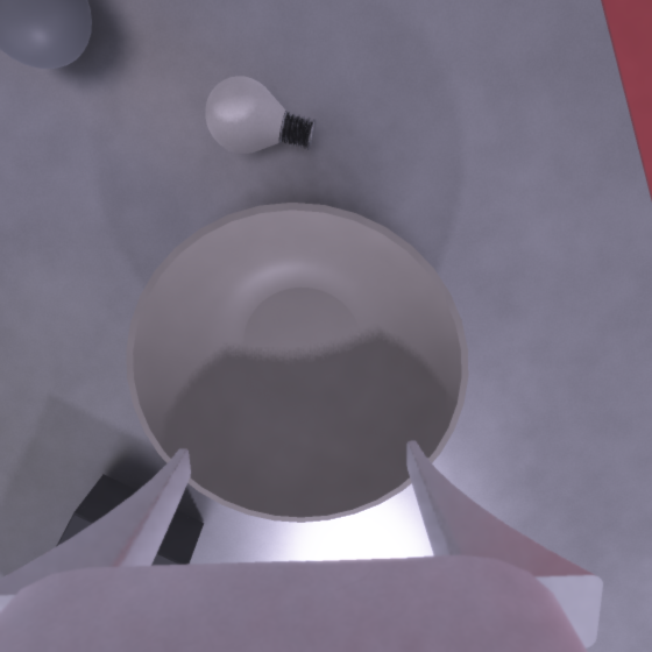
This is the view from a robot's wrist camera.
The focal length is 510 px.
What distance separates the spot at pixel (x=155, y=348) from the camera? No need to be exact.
around 24cm

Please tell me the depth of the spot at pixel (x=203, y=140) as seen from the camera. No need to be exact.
around 24cm

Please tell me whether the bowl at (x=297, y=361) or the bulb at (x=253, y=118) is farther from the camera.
the bowl

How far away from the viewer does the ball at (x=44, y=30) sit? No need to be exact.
around 20cm

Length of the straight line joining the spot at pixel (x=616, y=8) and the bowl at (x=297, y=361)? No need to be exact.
around 84cm

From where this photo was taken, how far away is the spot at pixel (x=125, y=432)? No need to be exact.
around 29cm

